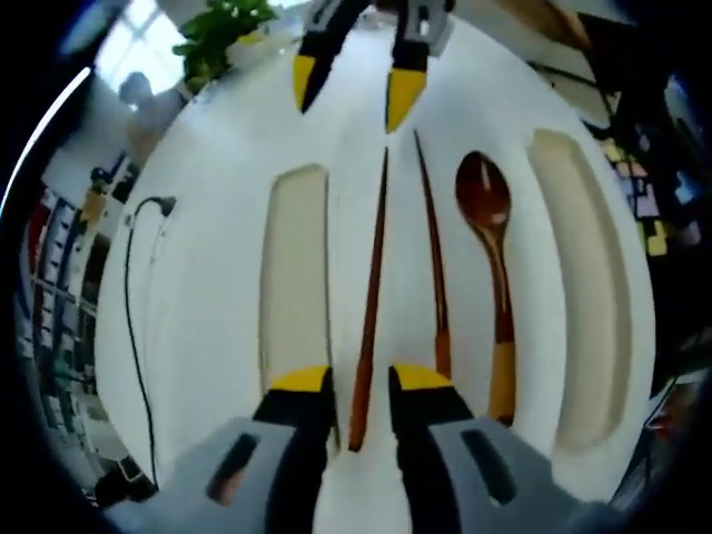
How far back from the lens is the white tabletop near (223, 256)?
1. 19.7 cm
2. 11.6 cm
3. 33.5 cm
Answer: 1
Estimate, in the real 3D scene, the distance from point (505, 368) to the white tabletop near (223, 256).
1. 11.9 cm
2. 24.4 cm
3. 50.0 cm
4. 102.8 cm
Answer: 2
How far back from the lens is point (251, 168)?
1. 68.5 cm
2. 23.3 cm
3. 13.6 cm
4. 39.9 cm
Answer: 2
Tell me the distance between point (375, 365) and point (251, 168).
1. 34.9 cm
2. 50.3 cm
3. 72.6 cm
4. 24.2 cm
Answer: 4
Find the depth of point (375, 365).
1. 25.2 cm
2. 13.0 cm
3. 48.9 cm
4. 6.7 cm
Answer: 2
